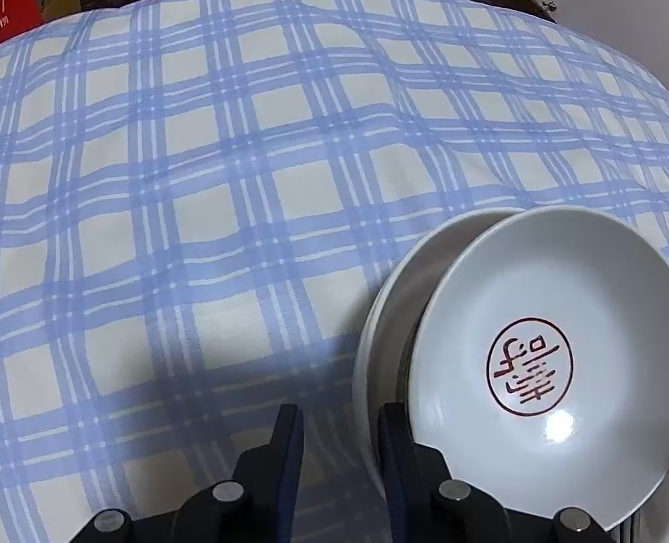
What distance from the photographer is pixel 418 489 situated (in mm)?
74

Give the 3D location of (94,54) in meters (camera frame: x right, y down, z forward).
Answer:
(-0.158, -0.149, 0.200)

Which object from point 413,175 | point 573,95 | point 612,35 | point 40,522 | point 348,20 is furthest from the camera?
point 612,35

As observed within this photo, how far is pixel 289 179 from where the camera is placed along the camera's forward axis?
0.618 ft

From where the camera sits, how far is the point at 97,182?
0.176 m

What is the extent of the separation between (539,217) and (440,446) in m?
0.088

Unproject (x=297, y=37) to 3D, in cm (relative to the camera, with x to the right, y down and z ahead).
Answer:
(-2.4, -15.3, 22.5)

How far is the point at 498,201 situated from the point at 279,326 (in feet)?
0.436

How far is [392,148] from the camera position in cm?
19.9

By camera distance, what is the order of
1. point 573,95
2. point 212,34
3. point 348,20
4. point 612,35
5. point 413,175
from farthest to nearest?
point 612,35 → point 573,95 → point 348,20 → point 212,34 → point 413,175

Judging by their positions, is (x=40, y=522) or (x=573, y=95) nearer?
(x=40, y=522)

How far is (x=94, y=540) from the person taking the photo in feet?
0.164

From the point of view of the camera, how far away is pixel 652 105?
0.329 m

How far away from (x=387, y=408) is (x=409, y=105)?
0.185 meters

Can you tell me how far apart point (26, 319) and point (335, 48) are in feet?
0.753

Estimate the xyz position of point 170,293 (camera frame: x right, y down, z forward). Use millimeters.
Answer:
(-69, 8, 159)

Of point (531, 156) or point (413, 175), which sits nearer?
point (413, 175)

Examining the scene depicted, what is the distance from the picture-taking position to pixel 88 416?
13.3 centimetres

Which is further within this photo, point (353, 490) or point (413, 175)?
point (413, 175)

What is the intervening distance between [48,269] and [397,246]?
0.551 ft

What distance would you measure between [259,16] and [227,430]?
9.89 inches

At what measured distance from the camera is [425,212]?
0.192m

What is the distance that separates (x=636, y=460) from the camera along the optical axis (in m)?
0.106
